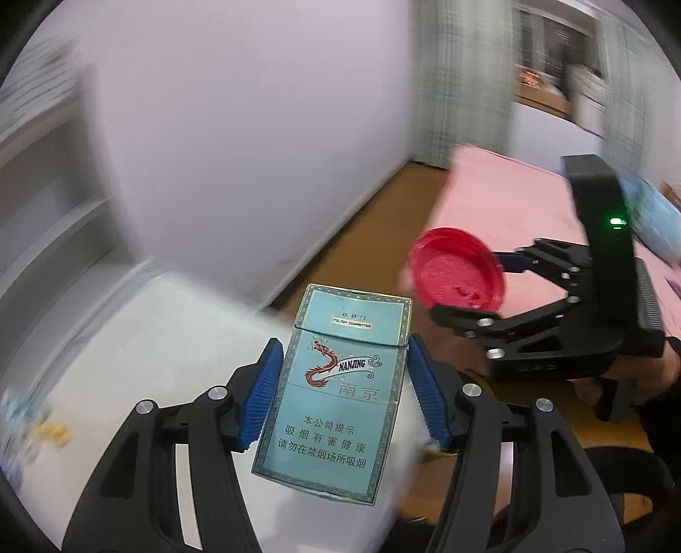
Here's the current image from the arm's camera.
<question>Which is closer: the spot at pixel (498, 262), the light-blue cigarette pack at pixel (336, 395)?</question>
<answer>The light-blue cigarette pack at pixel (336, 395)</answer>
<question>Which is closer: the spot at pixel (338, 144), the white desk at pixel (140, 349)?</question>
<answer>The white desk at pixel (140, 349)</answer>
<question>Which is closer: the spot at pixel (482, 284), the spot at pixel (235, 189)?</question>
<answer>The spot at pixel (482, 284)</answer>
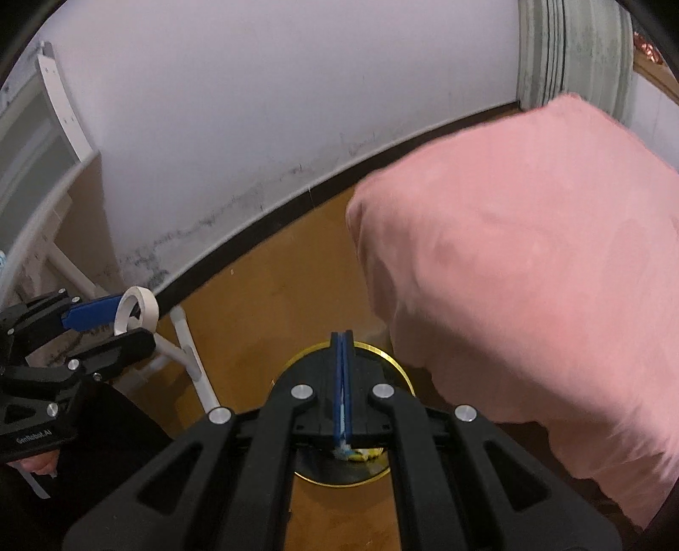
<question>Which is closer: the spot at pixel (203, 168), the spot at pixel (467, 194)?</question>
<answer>The spot at pixel (467, 194)</answer>
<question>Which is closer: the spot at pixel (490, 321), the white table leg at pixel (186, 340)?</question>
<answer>The spot at pixel (490, 321)</answer>
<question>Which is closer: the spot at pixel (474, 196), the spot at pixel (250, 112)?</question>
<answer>The spot at pixel (474, 196)</answer>
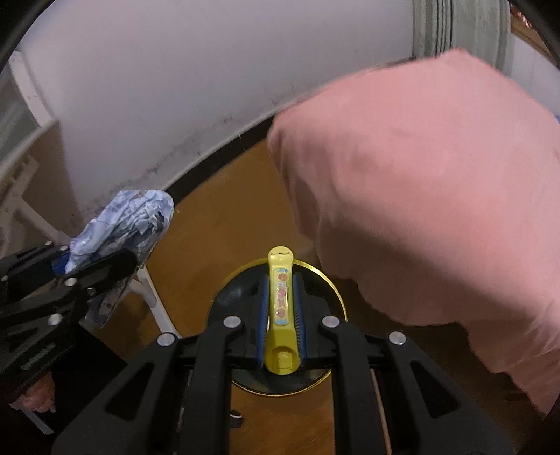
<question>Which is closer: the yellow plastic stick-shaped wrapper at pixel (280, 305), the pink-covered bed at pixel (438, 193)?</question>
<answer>The yellow plastic stick-shaped wrapper</answer>
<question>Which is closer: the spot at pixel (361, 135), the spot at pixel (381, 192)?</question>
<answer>The spot at pixel (381, 192)</answer>
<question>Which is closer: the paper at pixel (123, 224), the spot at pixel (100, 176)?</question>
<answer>The paper at pixel (123, 224)</answer>
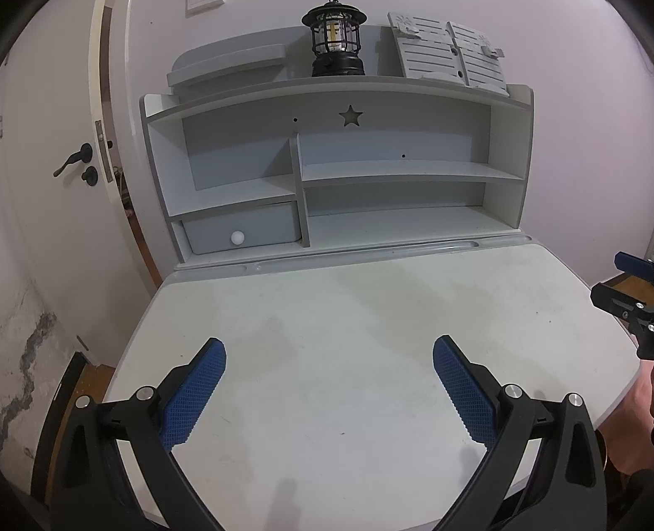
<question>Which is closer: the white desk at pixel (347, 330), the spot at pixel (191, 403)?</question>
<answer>The spot at pixel (191, 403)</answer>
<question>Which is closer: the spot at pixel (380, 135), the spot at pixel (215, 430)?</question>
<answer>The spot at pixel (215, 430)</answer>
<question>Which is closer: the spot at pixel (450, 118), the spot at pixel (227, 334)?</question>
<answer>The spot at pixel (227, 334)</answer>
